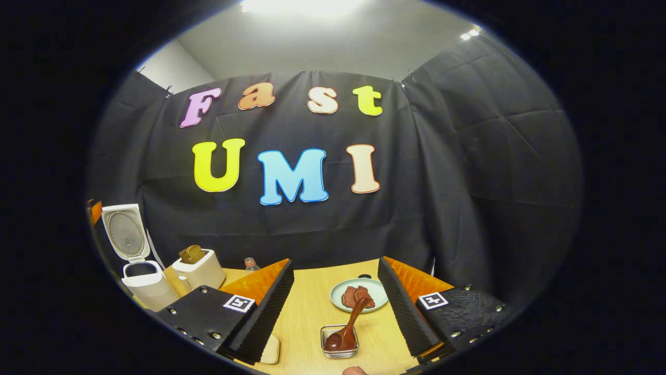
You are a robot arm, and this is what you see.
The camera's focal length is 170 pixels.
Operator: Please report the distance between the lens and pixel 312,102.
Robot: Pixel 312,102 sits about 0.887 m away.
Operator: Please report the distance between the lens and pixel 322,146.
Robot: Pixel 322,146 sits about 0.892 m away.
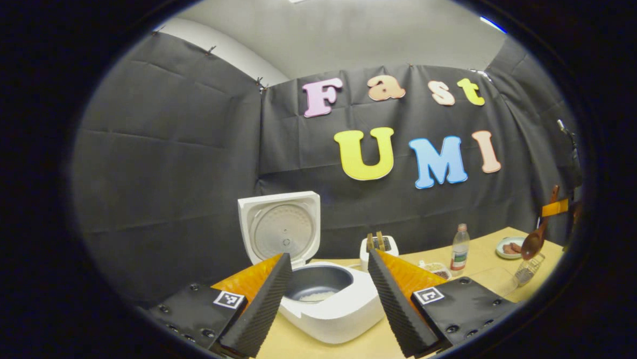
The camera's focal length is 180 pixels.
Operator: Please report the distance between the lens and pixel 335,283.
Robot: Pixel 335,283 sits about 0.461 m away.
Operator: Please report the distance between the lens and pixel 386,200.
Robot: Pixel 386,200 sits about 0.912 m away.
